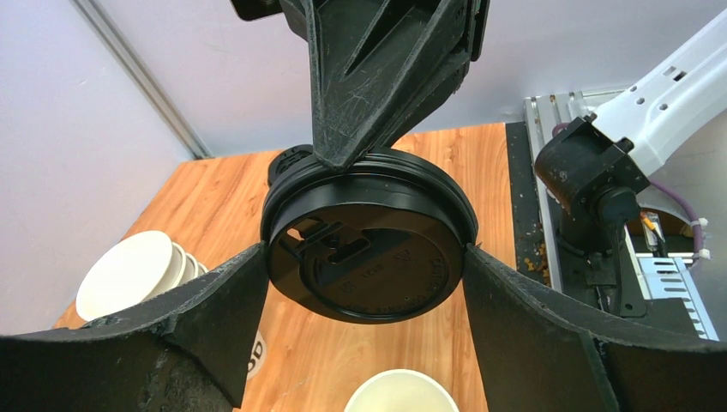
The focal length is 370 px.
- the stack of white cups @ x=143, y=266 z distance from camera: 32 cm
